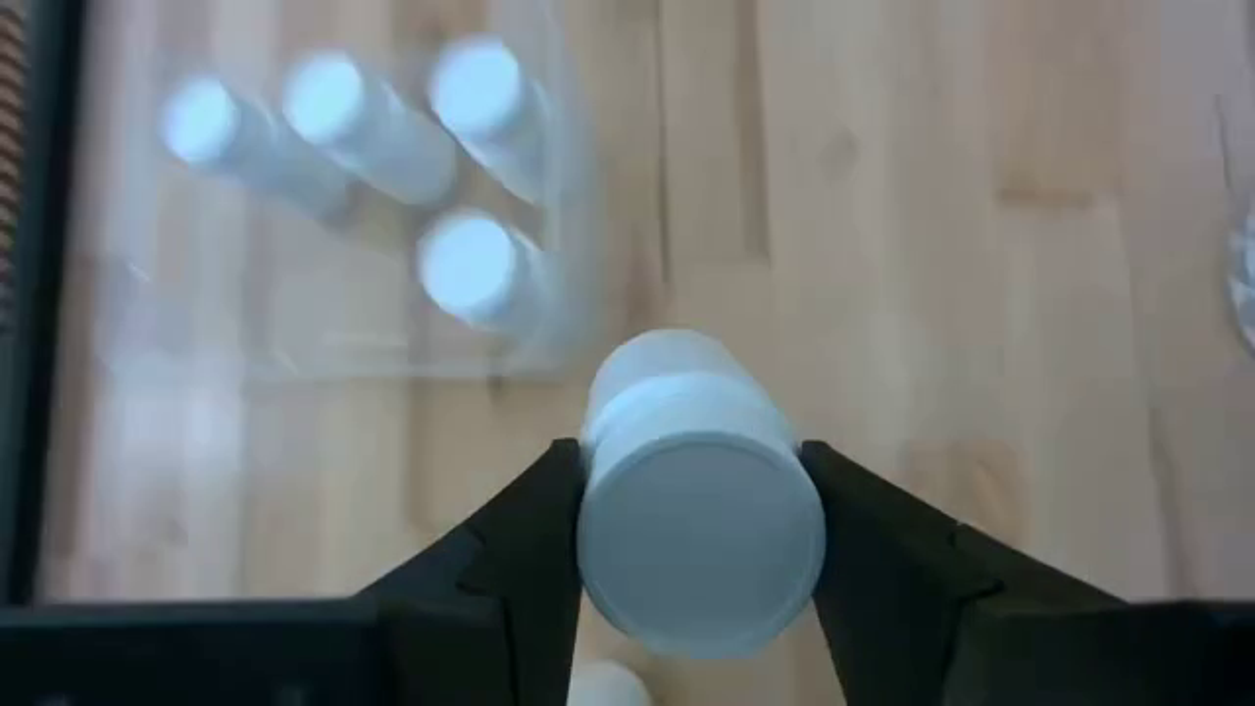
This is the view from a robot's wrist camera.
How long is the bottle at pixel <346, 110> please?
0.082 m
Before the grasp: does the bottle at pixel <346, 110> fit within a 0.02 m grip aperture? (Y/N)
N
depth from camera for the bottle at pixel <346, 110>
0.241 m
